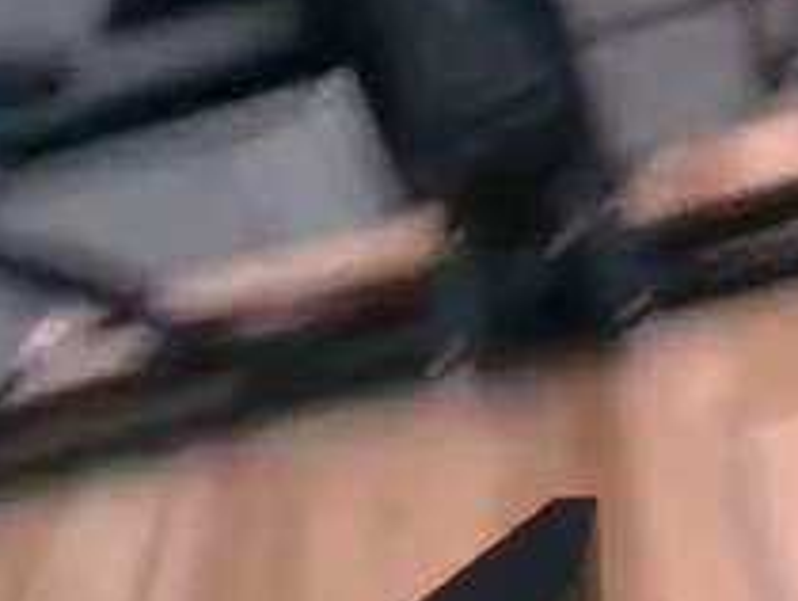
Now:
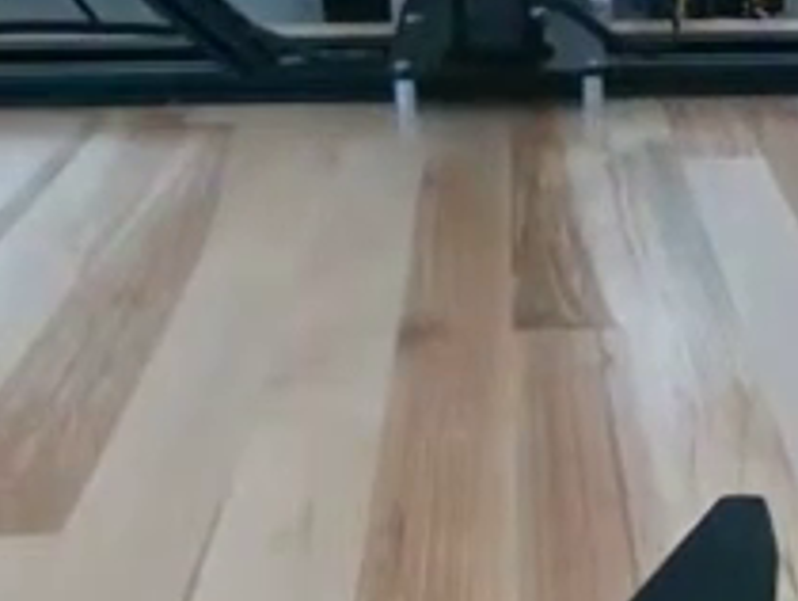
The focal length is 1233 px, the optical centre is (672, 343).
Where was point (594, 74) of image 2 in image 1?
[643, 298]
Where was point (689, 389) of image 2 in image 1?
out of view
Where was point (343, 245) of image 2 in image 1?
out of view
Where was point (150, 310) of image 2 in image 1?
out of view
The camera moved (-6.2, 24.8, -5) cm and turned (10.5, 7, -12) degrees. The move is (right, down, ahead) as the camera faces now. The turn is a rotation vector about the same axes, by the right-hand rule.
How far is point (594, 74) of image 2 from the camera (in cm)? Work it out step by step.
Same point in image 1: (643, 298)
Lens distortion: small
Corrected for the turn = (643, 298) rotated by (-10.5, -7, 12) degrees = (477, 503)
Parallax in y = 503 - 74 = 429 px
Pixels from centre = 503 - 343 = 160 px
Depth = (focal length · move down - pixels from centre · move ahead) / parallax = (1233 · 24.8 - 160 · (-5)) / 429 = (30578.4 - (-800)) / 429 = 31378.4 / 429 = 73.1 cm
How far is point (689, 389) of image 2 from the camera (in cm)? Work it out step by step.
Same point in image 1: out of view, so can't triangulate
Depth ≈ 43.9 cm
